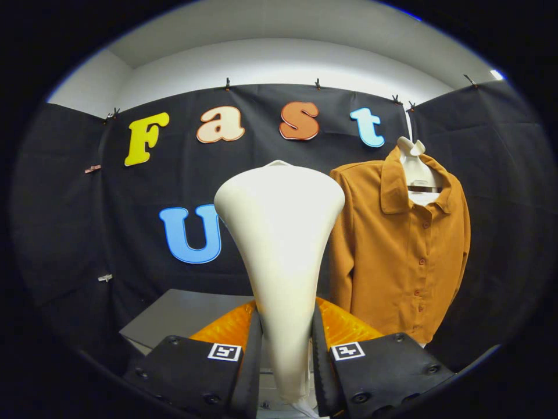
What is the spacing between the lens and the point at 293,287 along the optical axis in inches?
4.10

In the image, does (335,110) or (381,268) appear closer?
(381,268)

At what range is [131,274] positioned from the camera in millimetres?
786

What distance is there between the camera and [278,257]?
0.11m

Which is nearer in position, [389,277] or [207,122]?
[389,277]

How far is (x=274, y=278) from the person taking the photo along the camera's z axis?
0.10 metres

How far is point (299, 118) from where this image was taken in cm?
85.7

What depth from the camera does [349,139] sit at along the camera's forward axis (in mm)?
899

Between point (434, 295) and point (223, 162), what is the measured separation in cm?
97.0

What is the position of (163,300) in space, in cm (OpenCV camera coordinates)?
(-36.6, 31.8, 44.8)

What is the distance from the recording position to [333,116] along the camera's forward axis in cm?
88.1

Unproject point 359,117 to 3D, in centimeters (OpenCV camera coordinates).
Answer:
(45.1, -60.8, 90.2)

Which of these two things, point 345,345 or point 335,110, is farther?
point 335,110

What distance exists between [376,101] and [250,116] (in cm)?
81.3

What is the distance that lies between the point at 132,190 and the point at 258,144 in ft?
2.33

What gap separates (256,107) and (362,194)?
31.14 inches

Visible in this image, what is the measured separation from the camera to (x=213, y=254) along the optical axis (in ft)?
2.76

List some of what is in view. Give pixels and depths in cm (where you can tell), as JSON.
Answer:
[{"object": "white garment steamer", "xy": [281, 245], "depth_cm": 10.7}, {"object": "white hanger", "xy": [416, 169]}, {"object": "orange-brown buttoned shirt", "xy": [406, 245], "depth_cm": 33.1}]
